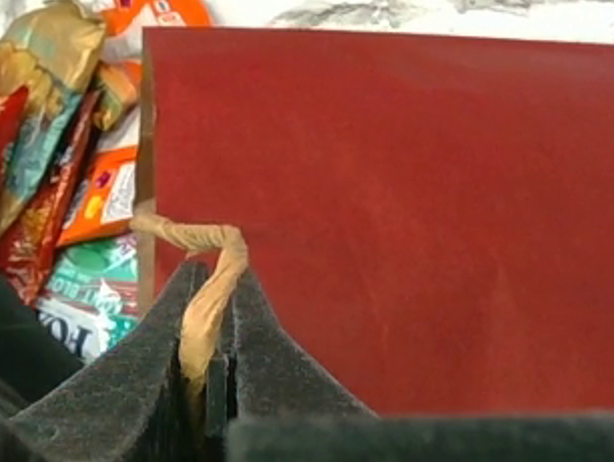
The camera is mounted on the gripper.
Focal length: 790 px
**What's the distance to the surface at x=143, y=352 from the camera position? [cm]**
Around 9.7 cm.

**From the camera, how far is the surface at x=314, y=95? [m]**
Around 0.245 m.

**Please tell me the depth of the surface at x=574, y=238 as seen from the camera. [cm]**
Around 24.8 cm.

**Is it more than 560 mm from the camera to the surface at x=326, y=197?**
No.

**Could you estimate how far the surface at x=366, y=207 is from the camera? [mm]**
Around 227 mm.

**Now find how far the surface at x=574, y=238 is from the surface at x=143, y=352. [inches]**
Around 7.2 in.

